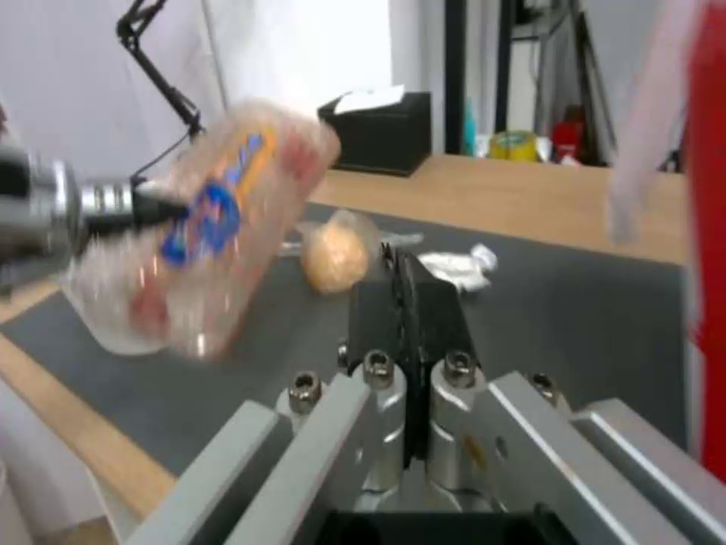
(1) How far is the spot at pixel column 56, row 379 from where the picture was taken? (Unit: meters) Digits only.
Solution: 0.39
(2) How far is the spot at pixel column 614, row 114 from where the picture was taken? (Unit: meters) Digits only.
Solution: 2.35
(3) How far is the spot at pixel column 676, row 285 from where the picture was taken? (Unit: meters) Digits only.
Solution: 0.38
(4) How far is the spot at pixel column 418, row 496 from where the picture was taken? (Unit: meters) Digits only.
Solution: 0.26
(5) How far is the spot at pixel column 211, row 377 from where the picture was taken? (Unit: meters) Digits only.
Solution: 0.36
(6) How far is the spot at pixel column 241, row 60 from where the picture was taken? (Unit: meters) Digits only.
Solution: 1.02
